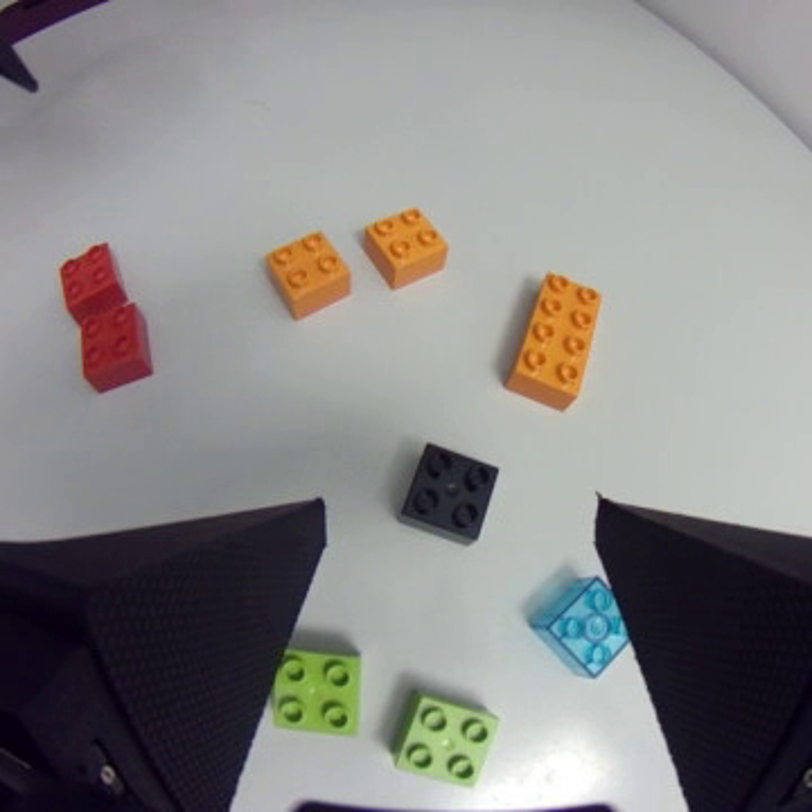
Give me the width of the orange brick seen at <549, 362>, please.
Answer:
0.029 m.
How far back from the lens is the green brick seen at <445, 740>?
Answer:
0.153 m.
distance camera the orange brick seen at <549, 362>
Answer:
0.229 m.
